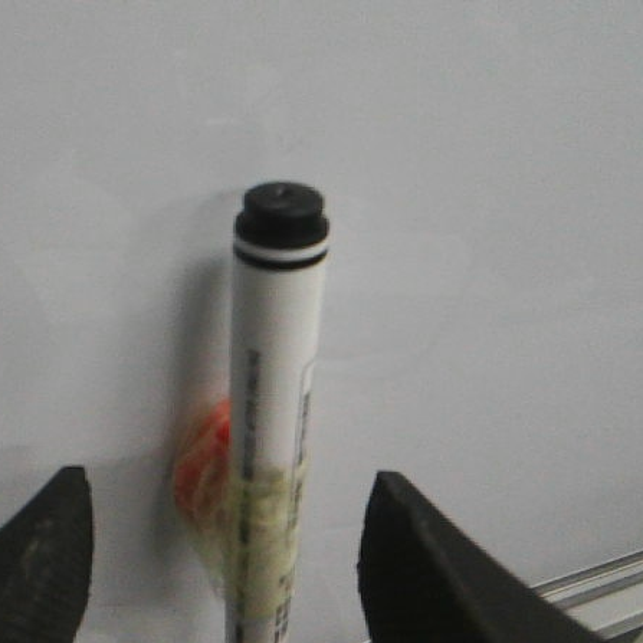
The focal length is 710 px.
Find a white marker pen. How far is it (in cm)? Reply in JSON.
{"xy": [282, 226], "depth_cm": 11.6}
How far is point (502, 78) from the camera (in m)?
0.128
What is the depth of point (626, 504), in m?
0.259
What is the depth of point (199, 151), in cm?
11.5
